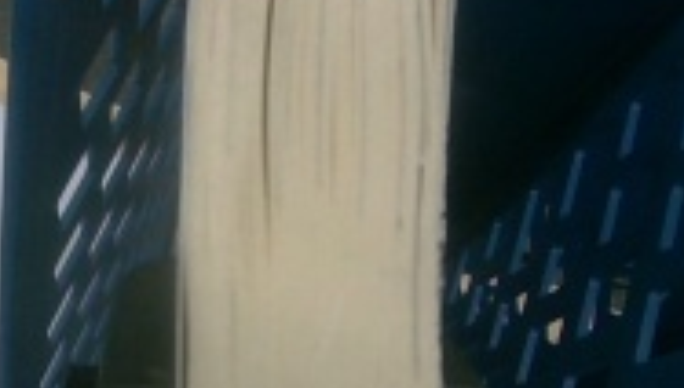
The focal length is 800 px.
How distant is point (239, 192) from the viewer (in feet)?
0.235

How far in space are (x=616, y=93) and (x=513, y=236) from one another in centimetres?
3.9

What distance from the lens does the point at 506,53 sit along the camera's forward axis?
18.2cm

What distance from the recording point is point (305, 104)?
0.245 feet

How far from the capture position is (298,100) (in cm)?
7.5

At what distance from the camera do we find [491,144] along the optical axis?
20.9cm

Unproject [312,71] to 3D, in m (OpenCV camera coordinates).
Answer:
(-0.003, -0.011, 0.075)

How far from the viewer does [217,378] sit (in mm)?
68

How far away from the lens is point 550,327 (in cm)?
14.3

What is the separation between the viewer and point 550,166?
0.190 meters

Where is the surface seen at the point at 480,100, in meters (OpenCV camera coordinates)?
(0.031, -0.021, 0.199)

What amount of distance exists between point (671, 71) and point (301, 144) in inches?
3.86

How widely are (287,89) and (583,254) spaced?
0.093 meters

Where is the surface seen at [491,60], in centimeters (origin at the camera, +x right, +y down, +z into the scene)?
(3.1, -2.9, 18.6)

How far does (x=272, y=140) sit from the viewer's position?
0.241 ft
